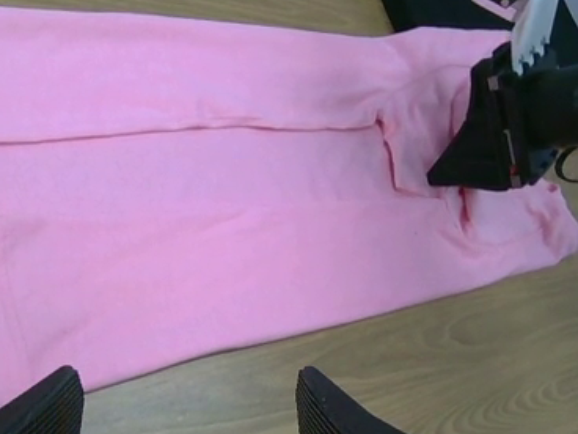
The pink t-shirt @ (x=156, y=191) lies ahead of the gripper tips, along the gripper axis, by 23 centimeters.
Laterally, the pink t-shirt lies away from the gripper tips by 3 centimeters to the left.
